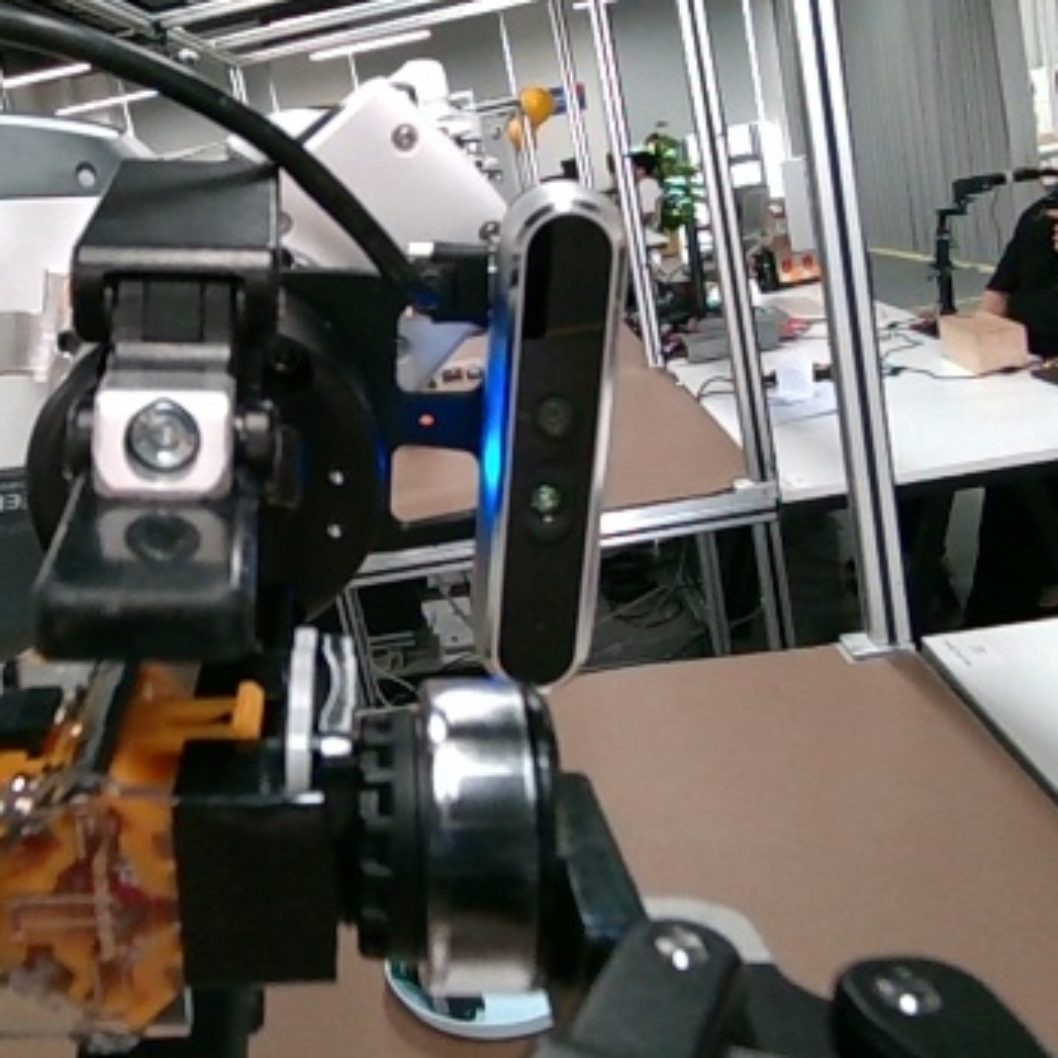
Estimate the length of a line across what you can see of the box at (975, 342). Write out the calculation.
Real span ≈ 18.6 cm
Opposite edges: (941, 342), (1026, 342)
Apparent span = 1026 - 941 = 85 px
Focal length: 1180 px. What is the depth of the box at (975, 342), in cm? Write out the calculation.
Distance from the camera = focal length × real span / apparent span = 1180 × 18.6 / 85 = 258.2 cm
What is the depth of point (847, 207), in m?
1.252
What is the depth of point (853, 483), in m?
1.299
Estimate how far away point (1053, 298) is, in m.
2.531
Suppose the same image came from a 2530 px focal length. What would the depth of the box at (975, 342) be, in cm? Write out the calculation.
Distance from the camera = focal length × real span / apparent span = 2530 × 18.6 / 85 = 553.6 cm
